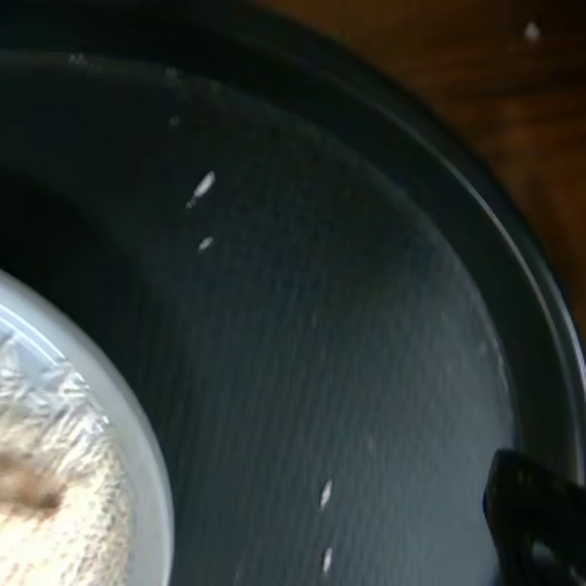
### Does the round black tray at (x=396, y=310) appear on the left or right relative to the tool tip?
right

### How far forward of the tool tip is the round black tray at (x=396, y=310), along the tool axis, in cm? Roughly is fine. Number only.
8

